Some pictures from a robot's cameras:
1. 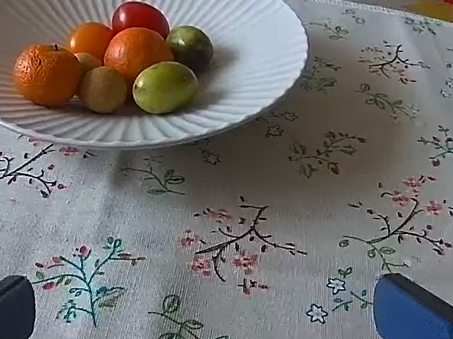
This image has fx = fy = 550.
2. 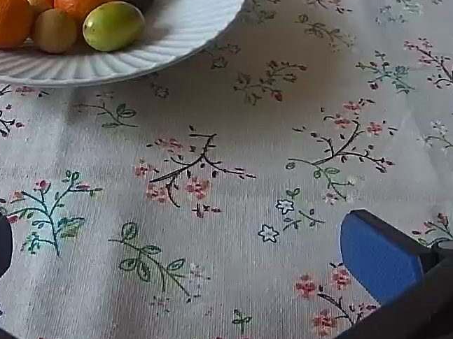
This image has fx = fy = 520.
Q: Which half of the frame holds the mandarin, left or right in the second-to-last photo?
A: left
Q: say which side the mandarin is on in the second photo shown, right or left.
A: left
